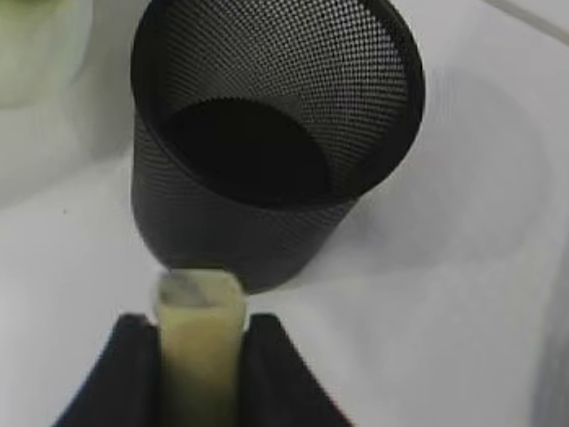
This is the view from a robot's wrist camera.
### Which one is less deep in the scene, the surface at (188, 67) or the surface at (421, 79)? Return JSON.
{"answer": "surface at (421, 79)"}

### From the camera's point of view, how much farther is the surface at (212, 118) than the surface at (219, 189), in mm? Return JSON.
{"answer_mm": 111}

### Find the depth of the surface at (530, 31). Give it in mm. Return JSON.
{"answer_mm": 365}

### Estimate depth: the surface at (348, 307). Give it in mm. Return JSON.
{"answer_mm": 309}

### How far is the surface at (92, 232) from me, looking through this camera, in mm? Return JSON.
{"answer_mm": 301}

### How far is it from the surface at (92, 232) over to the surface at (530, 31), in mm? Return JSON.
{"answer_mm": 211}

